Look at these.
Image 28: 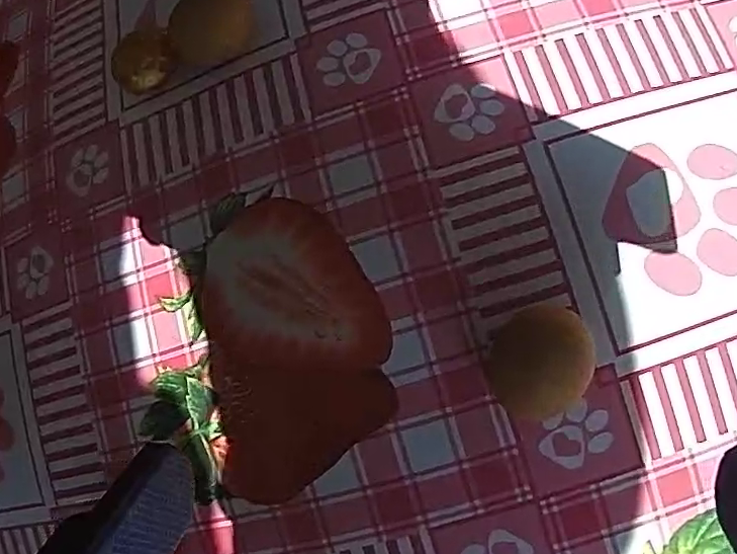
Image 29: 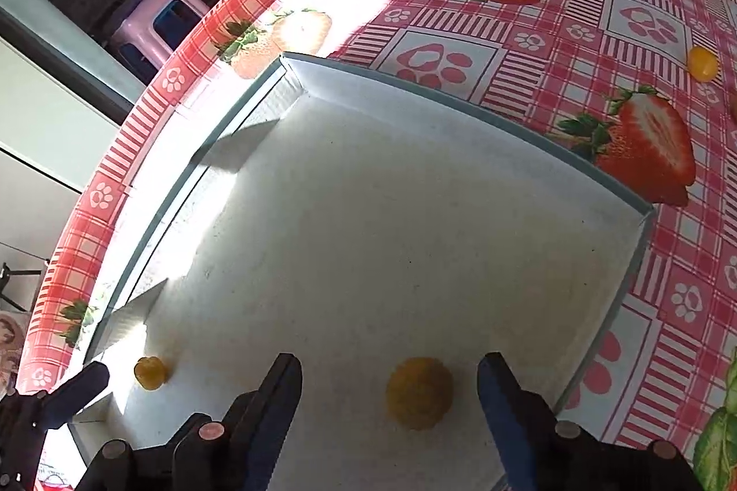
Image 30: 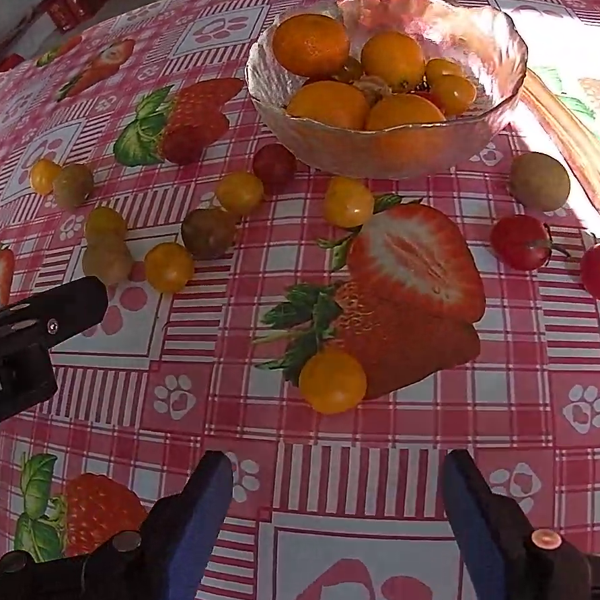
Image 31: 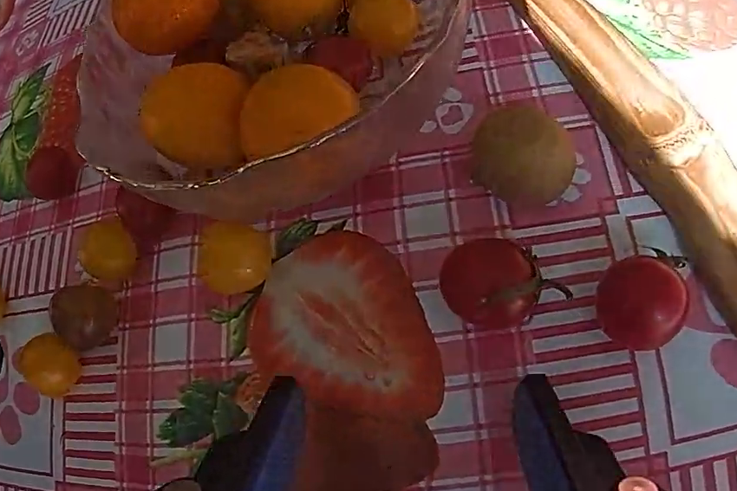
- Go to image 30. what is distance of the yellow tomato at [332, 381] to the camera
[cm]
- The yellow tomato at [332, 381] sits 13 centimetres from the camera.
